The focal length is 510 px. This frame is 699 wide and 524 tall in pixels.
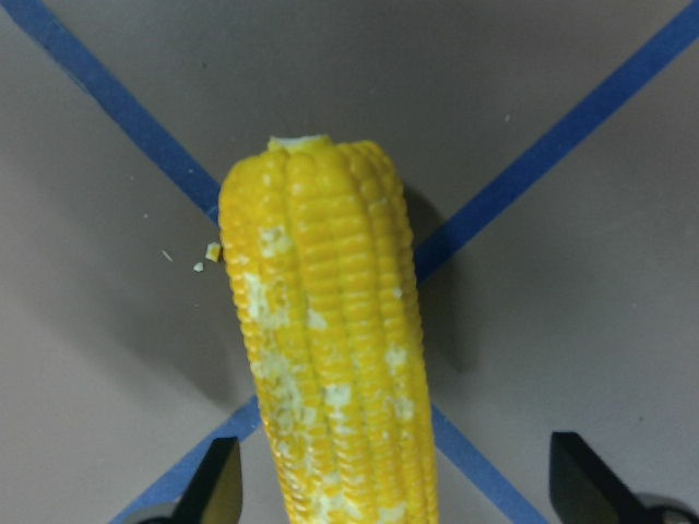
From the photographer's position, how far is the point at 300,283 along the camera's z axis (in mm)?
117

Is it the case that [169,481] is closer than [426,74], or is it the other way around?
[426,74]

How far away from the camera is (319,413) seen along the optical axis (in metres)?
0.125

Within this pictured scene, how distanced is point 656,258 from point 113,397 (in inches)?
7.50

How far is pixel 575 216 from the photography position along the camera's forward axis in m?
0.167

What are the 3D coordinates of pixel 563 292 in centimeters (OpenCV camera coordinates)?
(7.1, 0.9, 17.2)

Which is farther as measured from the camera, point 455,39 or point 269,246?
point 455,39

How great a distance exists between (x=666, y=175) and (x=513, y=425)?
9.9 centimetres

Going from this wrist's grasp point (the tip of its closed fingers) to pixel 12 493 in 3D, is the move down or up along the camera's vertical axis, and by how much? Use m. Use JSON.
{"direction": "down", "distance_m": 0.024}

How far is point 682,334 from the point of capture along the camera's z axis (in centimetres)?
17.7

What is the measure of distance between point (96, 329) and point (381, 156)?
0.366ft

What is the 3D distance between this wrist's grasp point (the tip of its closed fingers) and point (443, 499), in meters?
0.045

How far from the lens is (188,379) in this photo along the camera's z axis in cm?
17.2

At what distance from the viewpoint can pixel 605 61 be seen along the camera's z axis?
0.157 metres

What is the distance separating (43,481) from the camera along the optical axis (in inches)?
6.99

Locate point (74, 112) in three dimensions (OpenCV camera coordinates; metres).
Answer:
(-0.084, -0.046, 0.153)

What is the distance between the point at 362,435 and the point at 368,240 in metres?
0.049

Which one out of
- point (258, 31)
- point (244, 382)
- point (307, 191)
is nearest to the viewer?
point (307, 191)

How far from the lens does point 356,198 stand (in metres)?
0.115

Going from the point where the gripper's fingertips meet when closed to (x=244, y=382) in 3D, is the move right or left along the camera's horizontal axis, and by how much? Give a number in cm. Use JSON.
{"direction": "left", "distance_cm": 5.0}

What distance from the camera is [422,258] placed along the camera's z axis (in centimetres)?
16.7

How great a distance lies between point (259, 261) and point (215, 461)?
0.177 ft

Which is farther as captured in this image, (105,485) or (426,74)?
(105,485)

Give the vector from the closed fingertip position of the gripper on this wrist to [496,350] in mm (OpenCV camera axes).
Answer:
(37, -27, 15)

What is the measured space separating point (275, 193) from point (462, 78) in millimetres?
78

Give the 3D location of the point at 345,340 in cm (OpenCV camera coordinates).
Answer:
(-0.2, 1.8, 12.0)

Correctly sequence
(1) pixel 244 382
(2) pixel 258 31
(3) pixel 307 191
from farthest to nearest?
(1) pixel 244 382 → (2) pixel 258 31 → (3) pixel 307 191
